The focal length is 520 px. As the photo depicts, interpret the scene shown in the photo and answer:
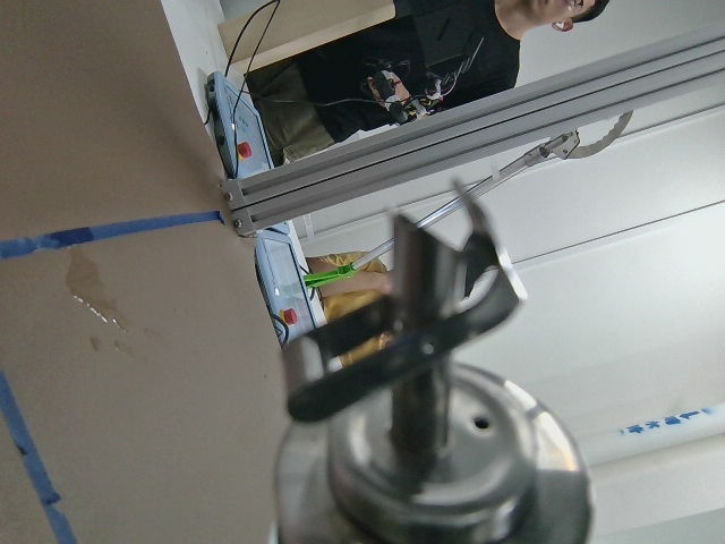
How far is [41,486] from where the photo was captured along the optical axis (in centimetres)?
26.0

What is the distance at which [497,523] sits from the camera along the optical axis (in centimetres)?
16.2

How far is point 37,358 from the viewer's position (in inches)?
11.12

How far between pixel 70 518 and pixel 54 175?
0.685ft

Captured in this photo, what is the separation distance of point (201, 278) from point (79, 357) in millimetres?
196

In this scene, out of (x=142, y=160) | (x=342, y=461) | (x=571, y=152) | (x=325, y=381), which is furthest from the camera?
(x=571, y=152)

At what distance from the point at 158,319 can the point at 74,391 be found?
4.40 inches

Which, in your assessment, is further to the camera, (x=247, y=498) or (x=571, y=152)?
(x=571, y=152)

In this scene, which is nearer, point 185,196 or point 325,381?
point 325,381

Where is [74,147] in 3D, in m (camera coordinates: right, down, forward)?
(-0.204, -0.086, 0.369)

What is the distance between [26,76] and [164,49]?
271 millimetres

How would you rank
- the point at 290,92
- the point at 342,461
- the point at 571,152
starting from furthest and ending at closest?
1. the point at 290,92
2. the point at 571,152
3. the point at 342,461

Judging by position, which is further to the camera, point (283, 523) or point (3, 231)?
point (3, 231)

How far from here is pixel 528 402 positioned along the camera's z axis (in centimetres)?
20.3

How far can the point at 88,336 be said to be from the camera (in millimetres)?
326

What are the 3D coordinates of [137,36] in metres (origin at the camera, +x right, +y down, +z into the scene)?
(-0.226, -0.233, 0.522)

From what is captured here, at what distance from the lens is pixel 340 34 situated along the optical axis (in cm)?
123.6

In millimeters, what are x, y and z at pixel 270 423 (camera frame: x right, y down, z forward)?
(-100, 164, 560)

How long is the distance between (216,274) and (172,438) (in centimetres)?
19.8

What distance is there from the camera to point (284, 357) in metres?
0.174

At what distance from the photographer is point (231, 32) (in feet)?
3.908

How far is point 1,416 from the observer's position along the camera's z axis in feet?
0.820

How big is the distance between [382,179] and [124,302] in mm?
313
